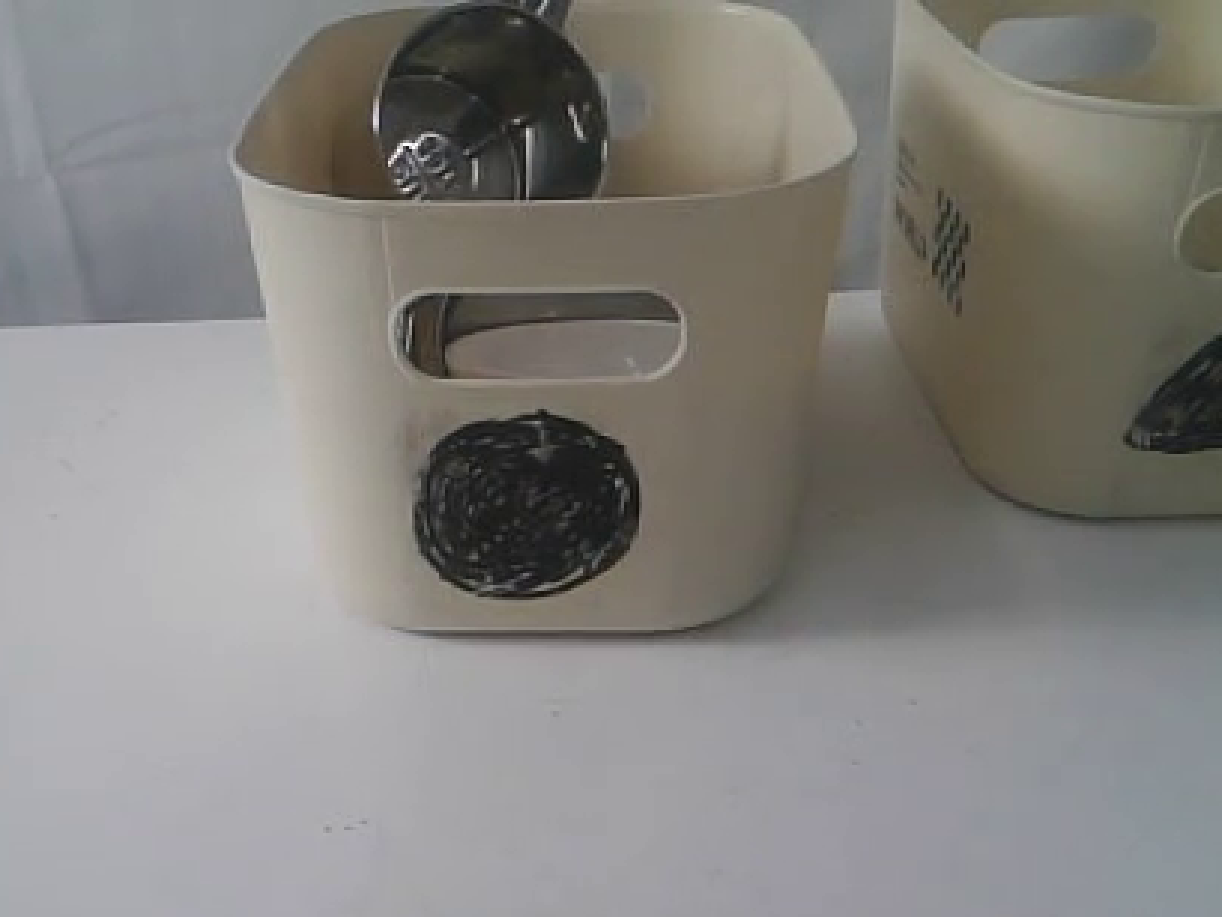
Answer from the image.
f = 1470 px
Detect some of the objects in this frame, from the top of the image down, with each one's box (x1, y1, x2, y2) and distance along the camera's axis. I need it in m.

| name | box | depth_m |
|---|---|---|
| beige plastic bin | [236, 0, 857, 630] | 0.432 |
| metal ladle | [373, 0, 610, 200] | 0.477 |

